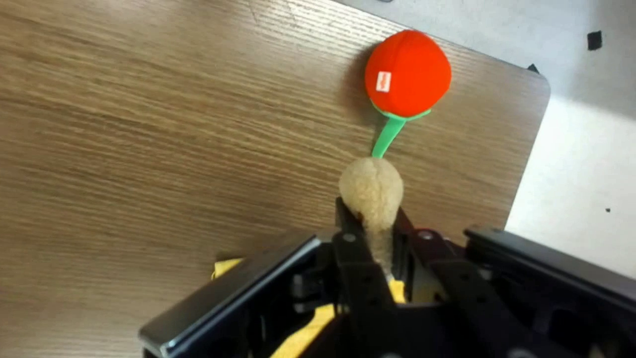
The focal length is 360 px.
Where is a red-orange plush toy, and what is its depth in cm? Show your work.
Pixel: (407, 72)
Opposite edges: (368, 61), (420, 116)
Apparent size = √((420 - 368)² + (116 - 61)²) = 76 px
Real size ≈ 4.8 cm
Depth = focal length × real size / apparent size = 360 × 4.8 / 76 = 22.7 cm
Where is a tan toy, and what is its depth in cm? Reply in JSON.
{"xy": [374, 210], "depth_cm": 14.4}
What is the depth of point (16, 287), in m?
0.231
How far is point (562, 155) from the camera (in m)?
1.147
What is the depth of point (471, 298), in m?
0.088
